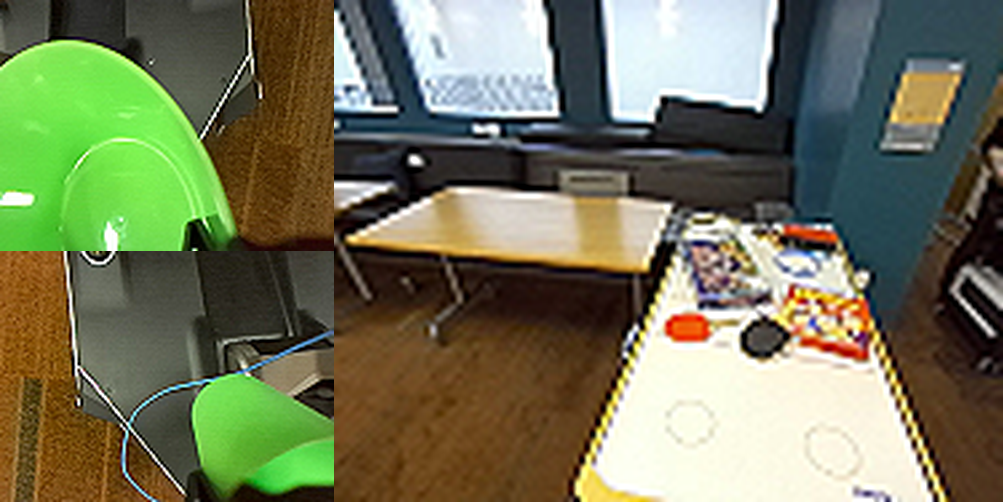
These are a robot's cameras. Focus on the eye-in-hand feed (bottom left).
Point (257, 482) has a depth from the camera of 10.9 cm.
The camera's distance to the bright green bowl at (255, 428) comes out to 11.8 cm.
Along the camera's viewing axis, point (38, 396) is 63.2 cm out.
